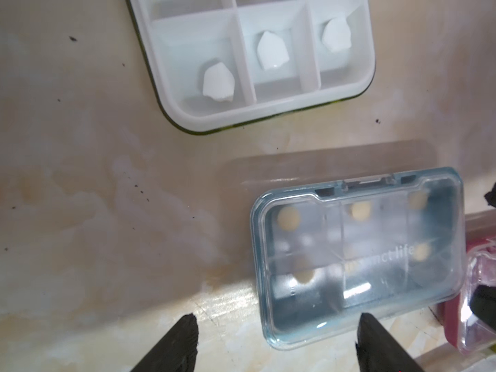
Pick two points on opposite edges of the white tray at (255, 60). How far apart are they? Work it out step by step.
True size ≈ 9.4 cm
Opposite edges: (148, 67), (374, 67)
Size in the image = 374 - 148 = 226 px
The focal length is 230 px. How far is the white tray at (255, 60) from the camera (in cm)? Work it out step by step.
Distance = focal length * true size / size in the image = 230 * 9.4 / 226 = 9.6 cm
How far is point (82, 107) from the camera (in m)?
0.089
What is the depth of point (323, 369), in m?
0.139
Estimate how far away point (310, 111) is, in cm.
11.5
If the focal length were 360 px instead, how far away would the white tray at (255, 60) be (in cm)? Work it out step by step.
Distance = focal length * true size / size in the image = 360 * 9.4 / 226 = 15.0 cm
